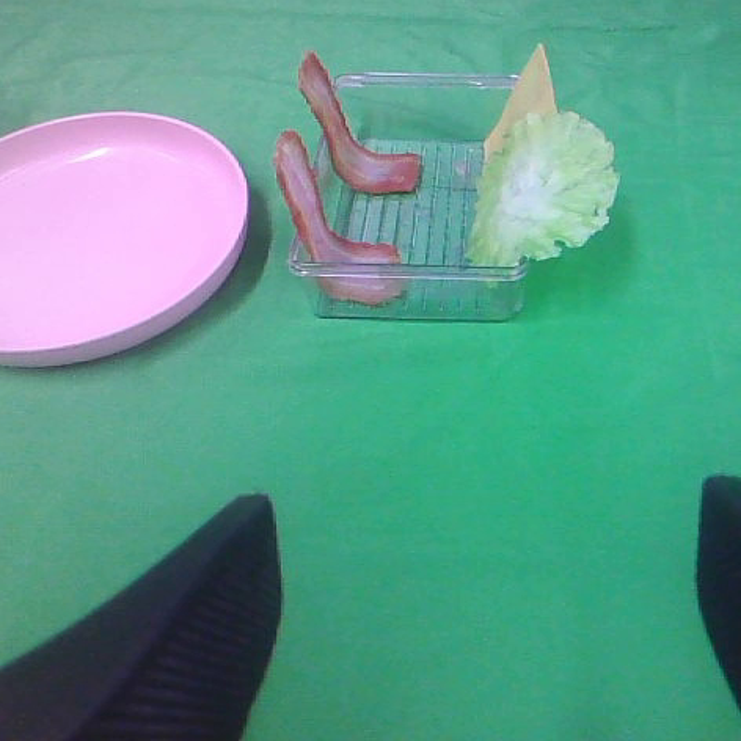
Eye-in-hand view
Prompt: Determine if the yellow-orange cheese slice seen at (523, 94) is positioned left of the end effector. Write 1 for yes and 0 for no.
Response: 0

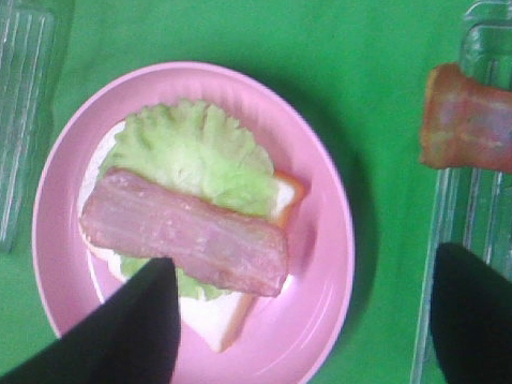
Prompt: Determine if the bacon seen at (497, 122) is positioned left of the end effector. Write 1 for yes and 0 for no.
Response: 0

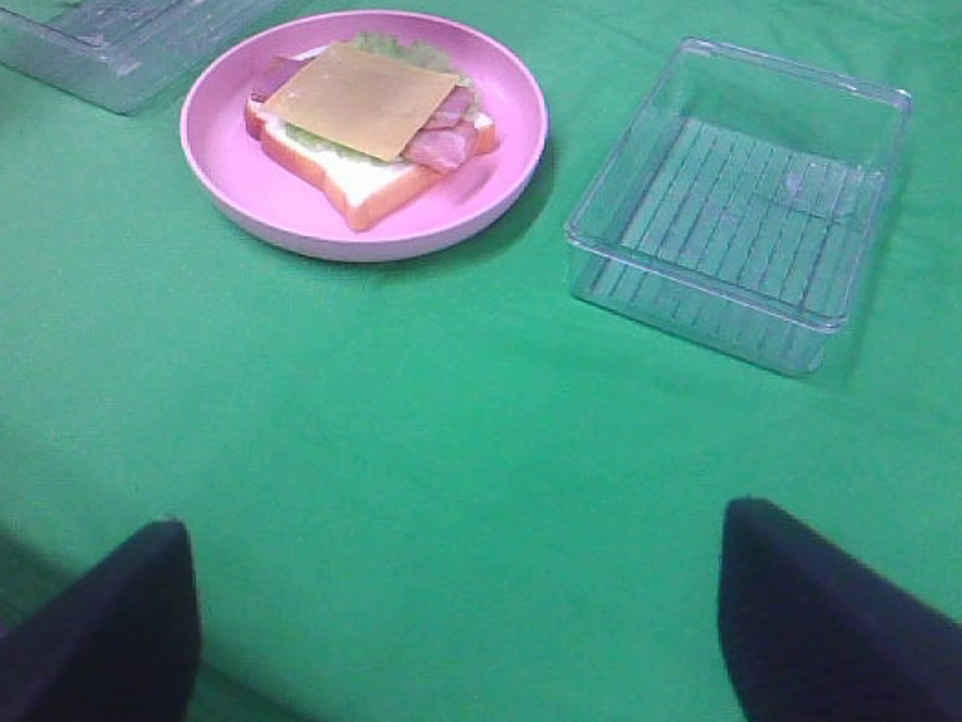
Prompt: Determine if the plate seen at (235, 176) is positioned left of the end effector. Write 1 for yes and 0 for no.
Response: 1

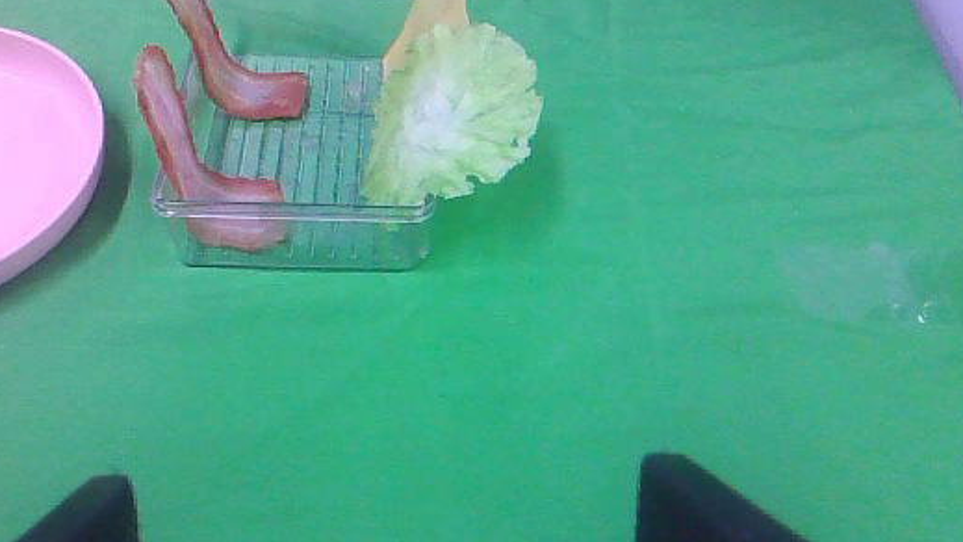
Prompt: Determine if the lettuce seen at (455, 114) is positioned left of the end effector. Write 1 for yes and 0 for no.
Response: 0

